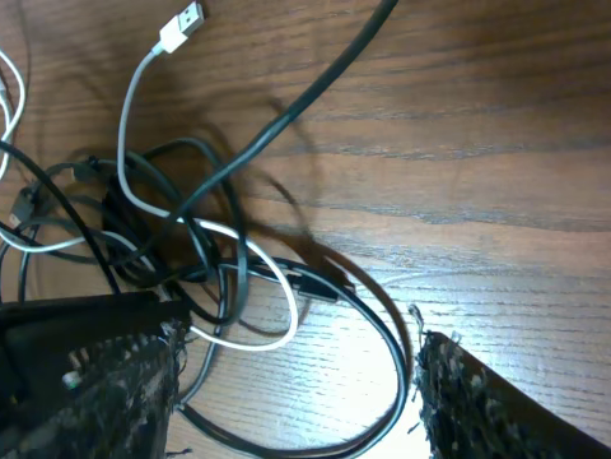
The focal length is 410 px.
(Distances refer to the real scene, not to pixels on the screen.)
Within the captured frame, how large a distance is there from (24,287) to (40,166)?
0.095 metres

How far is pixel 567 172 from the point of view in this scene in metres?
0.153

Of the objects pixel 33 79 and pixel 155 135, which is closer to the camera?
pixel 155 135

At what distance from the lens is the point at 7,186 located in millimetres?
286

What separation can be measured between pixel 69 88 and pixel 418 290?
9.12 inches

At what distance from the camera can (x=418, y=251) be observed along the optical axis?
0.589ft

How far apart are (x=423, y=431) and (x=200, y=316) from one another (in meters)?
0.127

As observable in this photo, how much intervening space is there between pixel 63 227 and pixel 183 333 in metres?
0.132

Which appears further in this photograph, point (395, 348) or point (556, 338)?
point (395, 348)

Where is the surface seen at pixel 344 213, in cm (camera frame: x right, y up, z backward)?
(1.7, 0.7, -18.9)

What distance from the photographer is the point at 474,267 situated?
0.562 feet

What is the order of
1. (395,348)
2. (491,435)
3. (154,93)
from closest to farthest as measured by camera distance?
1. (491,435)
2. (395,348)
3. (154,93)

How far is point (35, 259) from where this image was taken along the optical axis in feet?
0.946

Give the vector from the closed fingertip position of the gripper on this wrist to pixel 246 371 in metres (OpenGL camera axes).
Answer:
(-0.028, -0.045, -0.134)

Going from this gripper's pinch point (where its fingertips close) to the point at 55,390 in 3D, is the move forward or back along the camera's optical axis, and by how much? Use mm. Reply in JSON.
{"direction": "forward", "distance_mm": 49}

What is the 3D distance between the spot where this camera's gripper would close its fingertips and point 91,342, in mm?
103

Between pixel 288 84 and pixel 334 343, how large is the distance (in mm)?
125

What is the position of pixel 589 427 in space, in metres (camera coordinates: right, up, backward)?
(0.111, -0.077, -0.165)

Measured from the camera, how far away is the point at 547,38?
0.148 metres

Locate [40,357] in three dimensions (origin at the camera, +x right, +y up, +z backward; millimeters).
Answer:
(-95, -46, -142)

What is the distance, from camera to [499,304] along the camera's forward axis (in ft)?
0.559

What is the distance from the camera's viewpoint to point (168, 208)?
22.8 centimetres

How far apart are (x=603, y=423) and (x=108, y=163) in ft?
0.877

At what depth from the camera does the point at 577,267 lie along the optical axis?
0.515 ft

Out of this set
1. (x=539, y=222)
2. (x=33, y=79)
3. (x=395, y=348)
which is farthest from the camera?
(x=33, y=79)

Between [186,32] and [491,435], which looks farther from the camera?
[186,32]

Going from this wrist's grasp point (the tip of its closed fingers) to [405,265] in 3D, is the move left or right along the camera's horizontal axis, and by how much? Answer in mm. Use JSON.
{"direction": "right", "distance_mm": 48}
